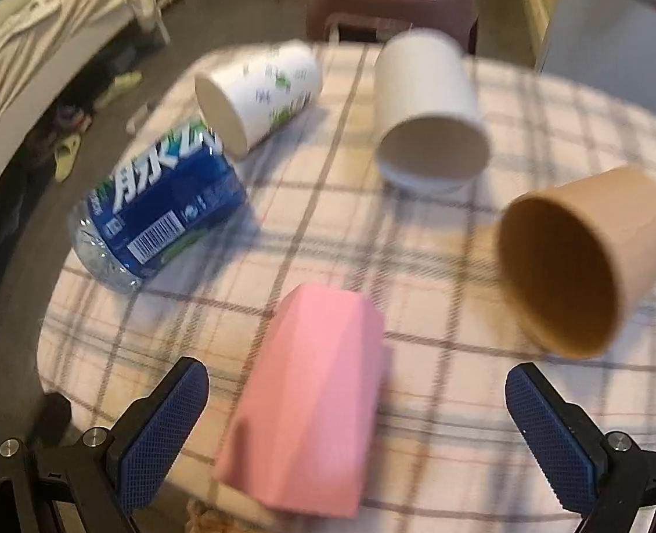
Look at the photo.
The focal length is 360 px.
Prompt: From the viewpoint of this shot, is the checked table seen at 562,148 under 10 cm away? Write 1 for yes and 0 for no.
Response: 0

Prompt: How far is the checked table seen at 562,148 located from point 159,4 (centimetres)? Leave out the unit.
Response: 240.3

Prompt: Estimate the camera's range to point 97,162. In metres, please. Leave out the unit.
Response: 1.070

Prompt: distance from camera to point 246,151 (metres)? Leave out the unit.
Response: 0.249

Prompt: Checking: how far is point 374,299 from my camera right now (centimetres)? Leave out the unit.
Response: 20.2

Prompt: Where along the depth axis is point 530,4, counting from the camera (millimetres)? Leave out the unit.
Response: 1083

